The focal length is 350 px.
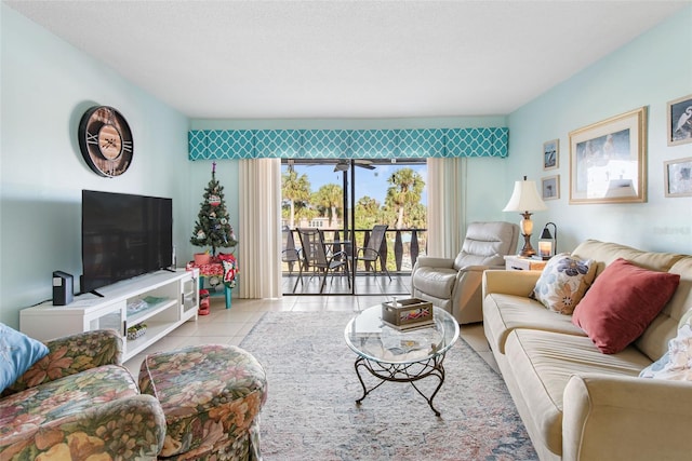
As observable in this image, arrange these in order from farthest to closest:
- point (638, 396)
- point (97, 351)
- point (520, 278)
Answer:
point (520, 278) → point (97, 351) → point (638, 396)

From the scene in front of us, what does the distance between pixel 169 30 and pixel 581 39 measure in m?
2.85

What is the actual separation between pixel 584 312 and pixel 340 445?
148 cm

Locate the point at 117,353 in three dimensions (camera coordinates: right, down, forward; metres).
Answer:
(-1.09, 0.59, 1.66)

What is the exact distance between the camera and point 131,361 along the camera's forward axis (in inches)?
107

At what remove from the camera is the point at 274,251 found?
4492 mm

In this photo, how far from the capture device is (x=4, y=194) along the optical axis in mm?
2012

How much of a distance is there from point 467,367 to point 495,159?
2.98m

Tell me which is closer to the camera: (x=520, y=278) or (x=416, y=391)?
(x=416, y=391)

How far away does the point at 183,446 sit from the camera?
4.05ft

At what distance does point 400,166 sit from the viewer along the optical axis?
589 cm

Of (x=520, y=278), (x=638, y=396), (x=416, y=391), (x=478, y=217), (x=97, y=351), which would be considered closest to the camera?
(x=638, y=396)

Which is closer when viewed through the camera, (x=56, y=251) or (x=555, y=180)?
(x=56, y=251)

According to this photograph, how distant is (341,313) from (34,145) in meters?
2.92

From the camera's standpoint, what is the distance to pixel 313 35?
236 centimetres

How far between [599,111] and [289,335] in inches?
129

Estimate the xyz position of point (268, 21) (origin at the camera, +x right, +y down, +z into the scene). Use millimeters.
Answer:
(-486, -1320, 2189)

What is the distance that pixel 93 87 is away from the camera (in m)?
2.72

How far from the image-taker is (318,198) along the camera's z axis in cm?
602

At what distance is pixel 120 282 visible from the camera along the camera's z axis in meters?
2.86

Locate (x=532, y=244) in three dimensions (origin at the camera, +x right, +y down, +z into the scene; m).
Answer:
(2.12, 0.16, 3.96)

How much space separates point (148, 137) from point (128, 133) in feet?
1.31
